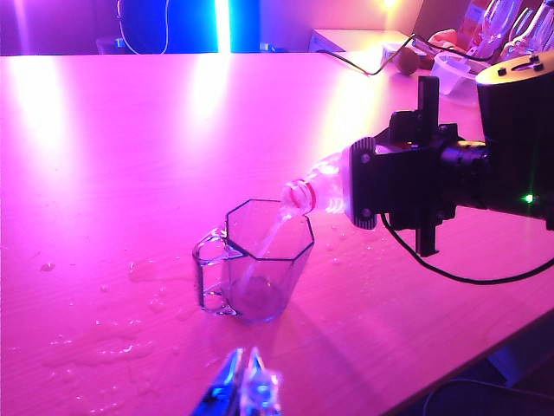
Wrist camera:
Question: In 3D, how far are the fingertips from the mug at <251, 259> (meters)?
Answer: 0.224

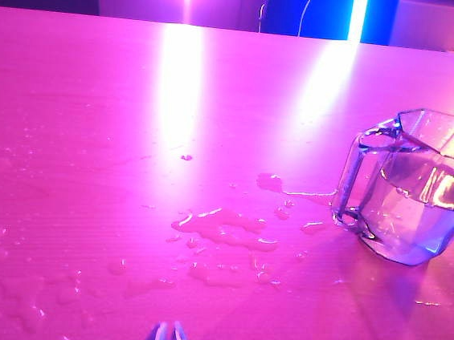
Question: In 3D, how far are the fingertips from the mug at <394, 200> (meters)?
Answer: 0.229

